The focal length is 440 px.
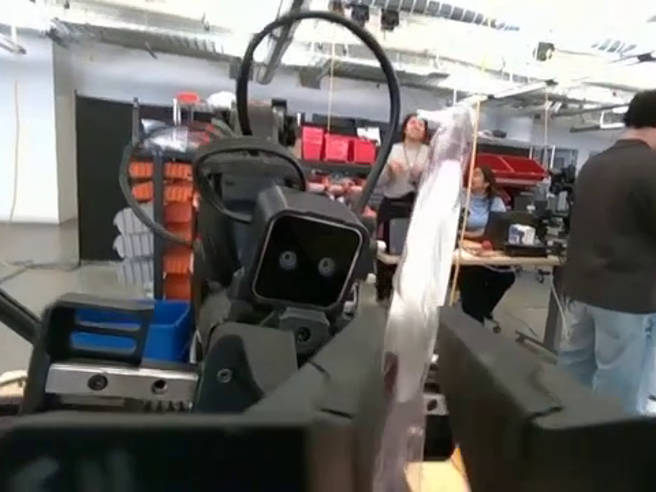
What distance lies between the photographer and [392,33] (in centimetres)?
469.1

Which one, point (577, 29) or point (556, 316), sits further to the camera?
point (577, 29)

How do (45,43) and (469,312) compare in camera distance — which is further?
(45,43)

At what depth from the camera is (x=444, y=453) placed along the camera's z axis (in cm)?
21.5

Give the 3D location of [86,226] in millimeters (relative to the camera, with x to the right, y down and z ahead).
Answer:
(-2076, -172, 3984)

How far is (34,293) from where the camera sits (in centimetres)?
332.2

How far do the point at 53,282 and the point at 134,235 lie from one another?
1.484 meters

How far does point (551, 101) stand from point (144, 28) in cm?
452.6

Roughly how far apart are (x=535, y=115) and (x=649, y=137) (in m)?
4.264

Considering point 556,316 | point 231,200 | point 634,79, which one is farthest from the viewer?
point 634,79

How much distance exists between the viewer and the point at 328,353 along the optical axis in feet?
0.252

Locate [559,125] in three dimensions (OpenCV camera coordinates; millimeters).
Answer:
(2846, -1487, 5188)

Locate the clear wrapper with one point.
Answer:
(406, 369)

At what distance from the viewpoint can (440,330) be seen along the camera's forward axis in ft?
0.302

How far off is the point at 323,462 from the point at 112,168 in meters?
4.291

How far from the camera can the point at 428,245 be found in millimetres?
92

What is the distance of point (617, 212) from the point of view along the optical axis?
4.439 ft

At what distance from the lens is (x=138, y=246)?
2572 millimetres
